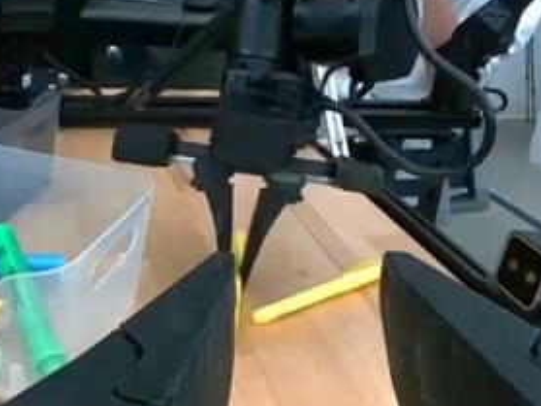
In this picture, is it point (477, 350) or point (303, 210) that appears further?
point (303, 210)

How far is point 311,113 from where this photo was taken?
1.332 ft

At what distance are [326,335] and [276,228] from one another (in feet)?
0.501

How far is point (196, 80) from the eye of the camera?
90.1 cm

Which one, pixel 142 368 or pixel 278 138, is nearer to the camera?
pixel 142 368

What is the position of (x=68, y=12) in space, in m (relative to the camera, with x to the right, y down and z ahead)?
(-0.356, -0.335, 1.082)

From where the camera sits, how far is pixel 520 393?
0.065 meters

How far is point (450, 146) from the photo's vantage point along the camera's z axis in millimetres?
940

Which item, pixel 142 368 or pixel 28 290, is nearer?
pixel 142 368

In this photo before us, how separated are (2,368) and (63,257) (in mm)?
117

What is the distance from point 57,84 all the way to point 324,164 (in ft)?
1.452

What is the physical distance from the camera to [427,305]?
0.087 meters

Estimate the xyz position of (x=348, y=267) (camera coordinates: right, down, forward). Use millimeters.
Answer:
(61, 50, 505)

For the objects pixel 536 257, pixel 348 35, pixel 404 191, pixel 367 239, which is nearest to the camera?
pixel 348 35

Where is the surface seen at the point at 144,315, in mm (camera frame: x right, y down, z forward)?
(-16, 14, 79)

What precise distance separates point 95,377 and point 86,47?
1161mm

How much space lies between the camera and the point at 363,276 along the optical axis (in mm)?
480

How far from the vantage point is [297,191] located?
43.7 cm

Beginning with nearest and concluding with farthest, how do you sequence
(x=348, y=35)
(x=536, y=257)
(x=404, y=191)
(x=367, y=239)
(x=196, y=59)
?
(x=348, y=35) → (x=536, y=257) → (x=367, y=239) → (x=196, y=59) → (x=404, y=191)

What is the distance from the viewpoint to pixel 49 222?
1.494ft

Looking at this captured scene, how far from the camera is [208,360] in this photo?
0.076 m

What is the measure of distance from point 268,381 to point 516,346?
310 millimetres

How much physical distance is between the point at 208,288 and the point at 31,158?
38.2 centimetres
